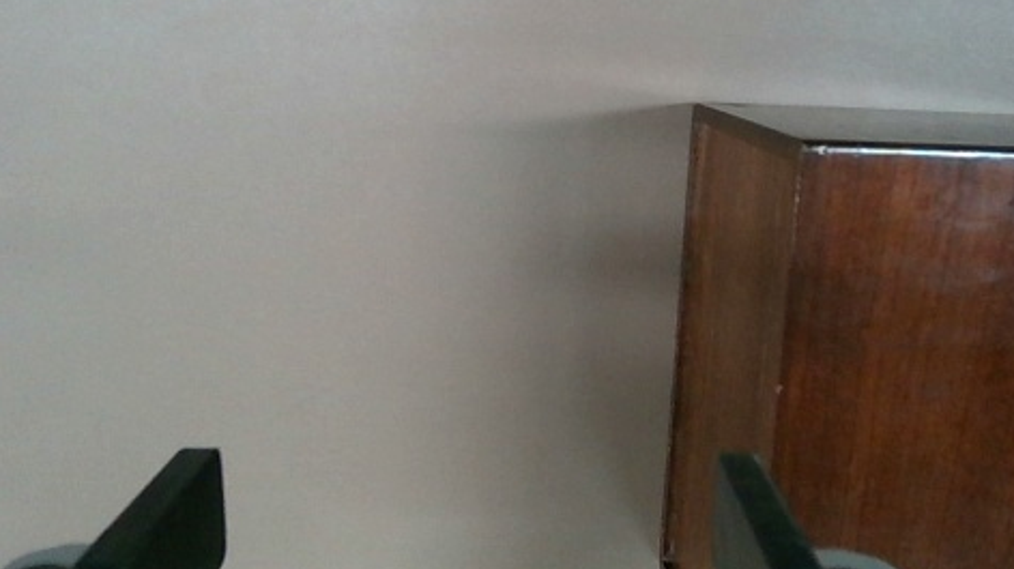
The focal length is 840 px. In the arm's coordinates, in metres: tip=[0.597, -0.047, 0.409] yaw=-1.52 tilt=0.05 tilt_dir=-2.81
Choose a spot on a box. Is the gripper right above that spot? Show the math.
Box: pixel (963, 387)
Where the gripper would land: (498, 191)
Error right in the picture ≈ 0.216 m
Error up in the picture ≈ -0.065 m
Picture right, in the arm's axes = (cos(yaw), sin(yaw)) = (cos(-1.52), sin(-1.52)) = (0.051, -0.999)
Picture up, in the arm's axes = (-sin(yaw), cos(yaw)) = (0.999, 0.051)
Move = error right × picture right + error up × picture up = 0.216 × (0.051, -0.999) + (-0.065) × (0.999, 0.051) = (-0.054, -0.219) m
Goal = tip + move = (0.597, -0.047) + (-0.054, -0.219) = (0.543, -0.266) m
Length of the move = √((-0.054)² + (-0.219)²) = 0.226 m
Lined up (within 0.02 m)? 0.226 ≥ 0.02, so no
